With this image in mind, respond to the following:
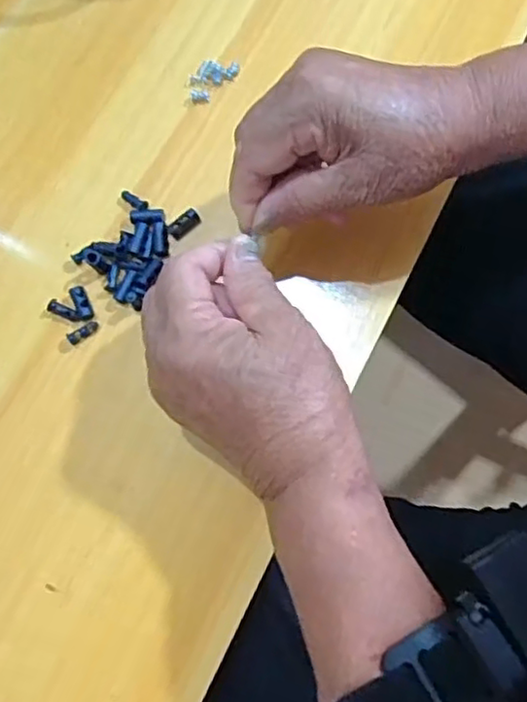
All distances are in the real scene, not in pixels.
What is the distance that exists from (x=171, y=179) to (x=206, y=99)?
0.055 metres

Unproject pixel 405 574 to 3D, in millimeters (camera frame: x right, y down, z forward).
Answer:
(55, 84, 255)

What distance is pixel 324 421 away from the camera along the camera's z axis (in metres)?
0.271

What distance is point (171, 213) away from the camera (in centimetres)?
37.5

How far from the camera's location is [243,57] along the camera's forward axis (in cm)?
38.7

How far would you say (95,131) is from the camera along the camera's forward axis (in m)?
0.391

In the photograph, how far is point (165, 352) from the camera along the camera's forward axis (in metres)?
0.285

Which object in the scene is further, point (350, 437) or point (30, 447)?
point (30, 447)

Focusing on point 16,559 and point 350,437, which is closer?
point 350,437

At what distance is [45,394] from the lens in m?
0.367

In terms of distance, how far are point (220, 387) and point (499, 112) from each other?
169mm

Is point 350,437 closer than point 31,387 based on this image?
Yes

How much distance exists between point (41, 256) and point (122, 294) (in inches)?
2.17

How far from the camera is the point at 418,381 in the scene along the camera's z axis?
2.694 ft

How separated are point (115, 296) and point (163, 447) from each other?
86 millimetres

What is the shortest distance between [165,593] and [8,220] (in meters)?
0.220

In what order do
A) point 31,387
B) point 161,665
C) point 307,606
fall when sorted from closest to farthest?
1. point 307,606
2. point 161,665
3. point 31,387

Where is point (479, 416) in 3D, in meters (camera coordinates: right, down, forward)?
(0.273, 0.082, 0.813)

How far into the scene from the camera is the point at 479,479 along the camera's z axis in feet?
2.674

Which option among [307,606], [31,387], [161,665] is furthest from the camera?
[31,387]

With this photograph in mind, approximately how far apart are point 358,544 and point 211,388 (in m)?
0.085

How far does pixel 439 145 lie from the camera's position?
27.3cm

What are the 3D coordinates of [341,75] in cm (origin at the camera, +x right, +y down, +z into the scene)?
(3.3, -11.7, 26.6)
